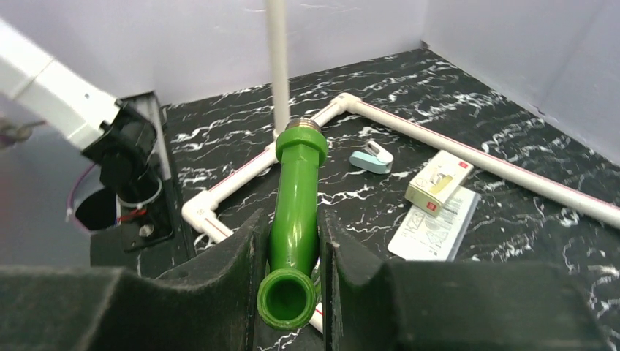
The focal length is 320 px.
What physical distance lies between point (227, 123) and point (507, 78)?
61.9 cm

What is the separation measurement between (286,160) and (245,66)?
0.676 metres

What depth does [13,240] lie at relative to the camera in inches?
17.82

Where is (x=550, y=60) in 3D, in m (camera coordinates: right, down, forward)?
(0.464, -0.229, 0.607)

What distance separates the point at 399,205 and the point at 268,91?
40.4 centimetres

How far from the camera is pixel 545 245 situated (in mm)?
434

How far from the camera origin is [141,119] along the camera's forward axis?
17.00 inches

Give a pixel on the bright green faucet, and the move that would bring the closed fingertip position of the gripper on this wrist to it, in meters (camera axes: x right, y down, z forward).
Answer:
[297, 197], offset (0.002, -0.009, -0.011)

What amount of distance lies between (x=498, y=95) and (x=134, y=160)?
730mm

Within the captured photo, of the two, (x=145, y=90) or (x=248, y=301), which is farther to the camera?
(x=145, y=90)

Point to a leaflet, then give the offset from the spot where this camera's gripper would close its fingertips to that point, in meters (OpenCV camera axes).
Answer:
(433, 228), offset (0.183, 0.053, 0.299)

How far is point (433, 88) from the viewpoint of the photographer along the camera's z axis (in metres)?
0.720

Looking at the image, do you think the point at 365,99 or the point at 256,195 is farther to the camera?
the point at 365,99

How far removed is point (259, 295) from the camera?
0.342 ft

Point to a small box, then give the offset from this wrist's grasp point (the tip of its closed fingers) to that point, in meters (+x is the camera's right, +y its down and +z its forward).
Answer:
(437, 183), offset (0.192, -0.011, 0.309)

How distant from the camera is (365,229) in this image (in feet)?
1.498

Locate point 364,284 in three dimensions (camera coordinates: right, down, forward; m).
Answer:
(0.007, 0.014, 0.042)

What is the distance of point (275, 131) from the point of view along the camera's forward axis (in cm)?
53.1

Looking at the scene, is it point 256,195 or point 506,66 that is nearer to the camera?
point 256,195

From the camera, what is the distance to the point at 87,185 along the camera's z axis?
52.6cm
